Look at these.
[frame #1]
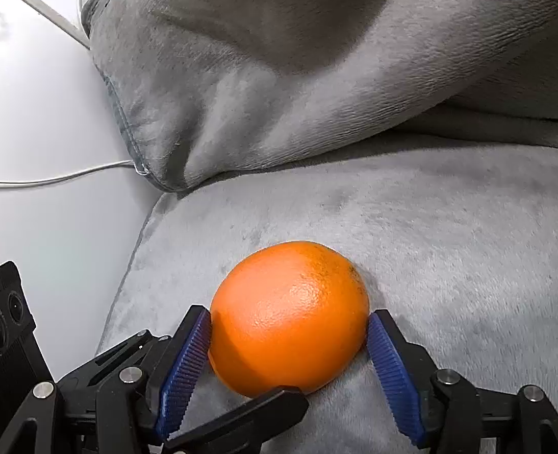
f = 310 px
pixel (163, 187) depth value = 0.283 meters
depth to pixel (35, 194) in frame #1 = 0.246 meters
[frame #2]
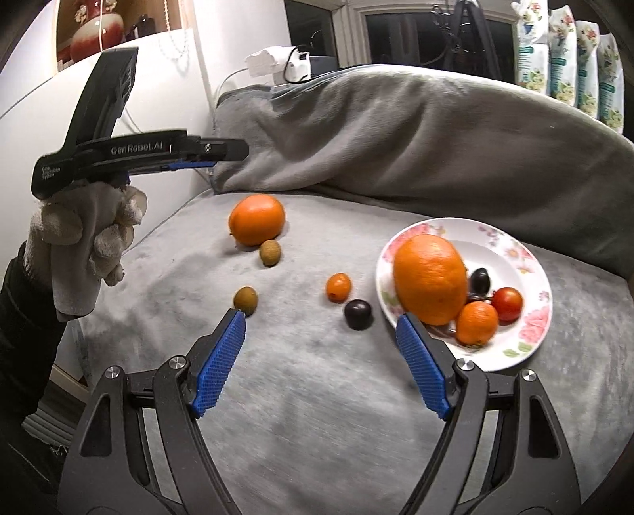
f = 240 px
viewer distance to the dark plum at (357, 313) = 0.197 meters
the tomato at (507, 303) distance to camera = 0.159 meters
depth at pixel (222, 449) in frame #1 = 0.083 meters
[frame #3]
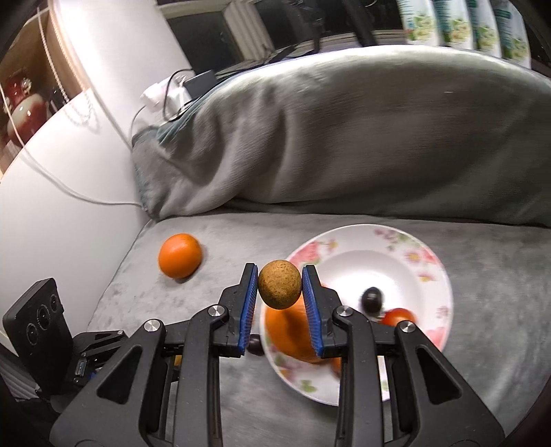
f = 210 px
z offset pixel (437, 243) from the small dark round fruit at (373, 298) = 0.025 meters
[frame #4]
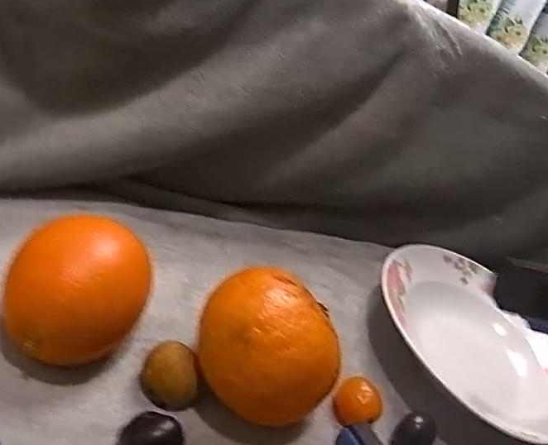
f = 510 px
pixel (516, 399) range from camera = 0.311 meters
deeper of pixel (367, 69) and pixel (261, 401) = Pixel (367, 69)
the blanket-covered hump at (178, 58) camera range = 0.305 meters
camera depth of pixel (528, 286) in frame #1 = 0.095 meters
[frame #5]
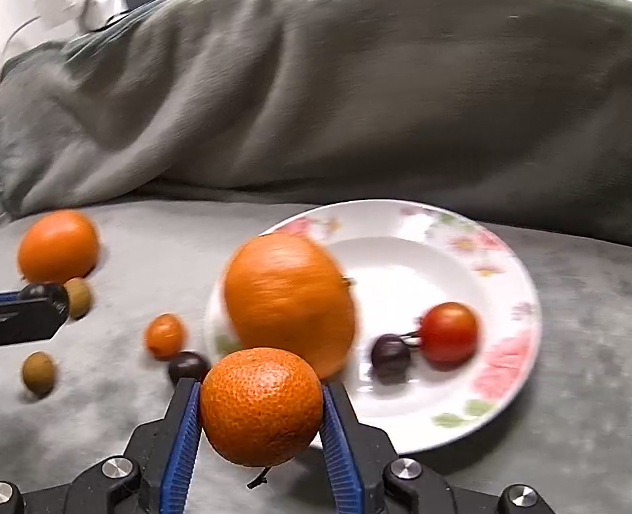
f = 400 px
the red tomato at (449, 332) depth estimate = 0.186 meters
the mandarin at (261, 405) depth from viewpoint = 0.096 meters
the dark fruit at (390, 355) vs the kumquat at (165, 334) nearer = The dark fruit
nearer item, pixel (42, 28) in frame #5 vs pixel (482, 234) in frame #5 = Pixel (482, 234) in frame #5
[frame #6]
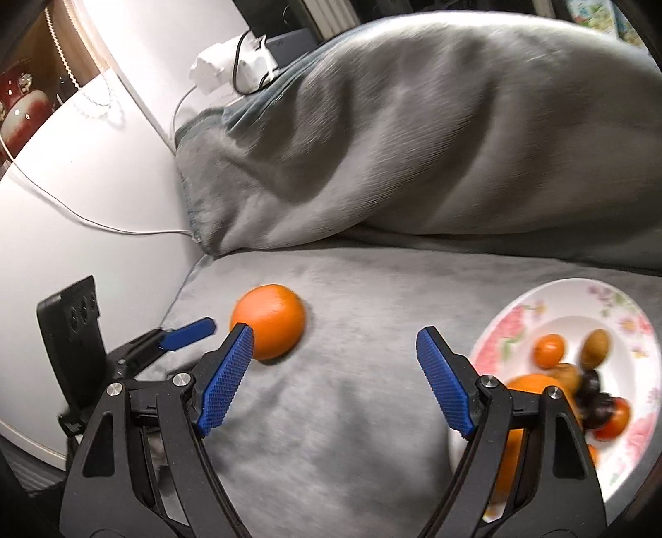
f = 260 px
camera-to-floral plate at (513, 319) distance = 0.138 meters
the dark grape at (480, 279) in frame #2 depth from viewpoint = 0.190 meters
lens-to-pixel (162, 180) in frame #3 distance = 0.401 meters
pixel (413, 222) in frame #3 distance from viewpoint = 0.226 meters
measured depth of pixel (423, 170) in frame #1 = 0.150 meters
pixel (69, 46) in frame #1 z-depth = 0.236 meters
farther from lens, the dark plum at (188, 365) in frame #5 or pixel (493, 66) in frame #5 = Pixel (493, 66) in frame #5
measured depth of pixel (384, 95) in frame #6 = 0.148 meters
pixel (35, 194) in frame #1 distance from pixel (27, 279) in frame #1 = 0.088 meters
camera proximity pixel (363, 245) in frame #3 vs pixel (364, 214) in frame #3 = Pixel (363, 245) in frame #3
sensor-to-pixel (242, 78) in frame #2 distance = 0.457 meters
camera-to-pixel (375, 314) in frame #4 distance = 0.337 meters
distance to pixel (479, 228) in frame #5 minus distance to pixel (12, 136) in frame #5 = -0.136 meters
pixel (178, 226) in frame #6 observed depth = 0.376 meters
